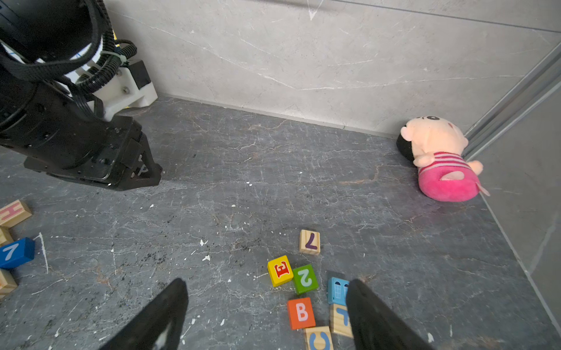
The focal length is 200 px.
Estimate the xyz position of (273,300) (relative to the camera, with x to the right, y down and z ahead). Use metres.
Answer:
(0.004, 0.160, 0.269)

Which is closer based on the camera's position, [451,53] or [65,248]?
[65,248]

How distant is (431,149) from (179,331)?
1.573ft

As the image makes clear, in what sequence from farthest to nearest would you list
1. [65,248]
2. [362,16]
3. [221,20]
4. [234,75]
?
[234,75] → [221,20] → [362,16] → [65,248]

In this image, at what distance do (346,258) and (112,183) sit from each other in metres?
0.320

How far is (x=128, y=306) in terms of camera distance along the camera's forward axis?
0.252 meters

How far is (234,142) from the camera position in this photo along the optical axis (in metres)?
0.441

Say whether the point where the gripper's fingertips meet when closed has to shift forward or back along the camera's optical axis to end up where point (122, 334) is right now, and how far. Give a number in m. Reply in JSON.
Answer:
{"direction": "back", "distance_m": 0.034}

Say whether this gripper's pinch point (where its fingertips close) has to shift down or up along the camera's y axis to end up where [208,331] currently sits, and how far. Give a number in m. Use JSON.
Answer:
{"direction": "down", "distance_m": 0.131}

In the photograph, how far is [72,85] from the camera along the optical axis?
6.57 inches

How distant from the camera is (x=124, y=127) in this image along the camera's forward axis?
19.8 cm

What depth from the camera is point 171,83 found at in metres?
0.528

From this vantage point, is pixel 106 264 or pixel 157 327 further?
pixel 106 264

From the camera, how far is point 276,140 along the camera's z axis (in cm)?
45.7

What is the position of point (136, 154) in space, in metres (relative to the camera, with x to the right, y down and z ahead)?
(-0.142, -0.020, 0.209)

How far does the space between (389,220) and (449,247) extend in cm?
9.8

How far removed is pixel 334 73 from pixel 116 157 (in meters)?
0.440

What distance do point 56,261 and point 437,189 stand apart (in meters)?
0.618

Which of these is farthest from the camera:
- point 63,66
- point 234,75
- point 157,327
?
point 234,75

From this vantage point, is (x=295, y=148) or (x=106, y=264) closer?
(x=106, y=264)

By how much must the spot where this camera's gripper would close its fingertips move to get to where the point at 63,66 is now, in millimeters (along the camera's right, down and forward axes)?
(-136, -117, 33)

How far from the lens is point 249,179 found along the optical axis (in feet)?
1.264

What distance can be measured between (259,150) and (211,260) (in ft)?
0.752

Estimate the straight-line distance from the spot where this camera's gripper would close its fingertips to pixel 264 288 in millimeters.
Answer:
206

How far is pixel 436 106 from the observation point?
46.5 cm

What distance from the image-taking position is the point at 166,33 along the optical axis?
448 millimetres

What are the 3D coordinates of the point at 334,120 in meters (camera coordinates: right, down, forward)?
(0.173, -0.137, 0.526)
